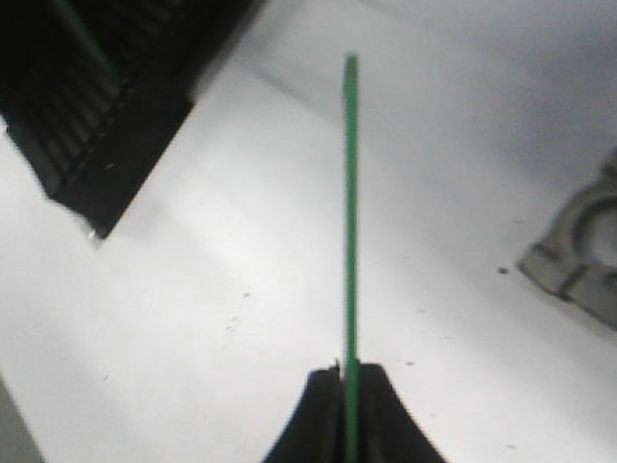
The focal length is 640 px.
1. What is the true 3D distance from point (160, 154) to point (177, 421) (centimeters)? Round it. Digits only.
15
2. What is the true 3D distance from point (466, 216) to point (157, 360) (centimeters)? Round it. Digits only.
17
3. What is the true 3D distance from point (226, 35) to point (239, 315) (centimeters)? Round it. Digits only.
16
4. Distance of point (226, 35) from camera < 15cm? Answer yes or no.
no
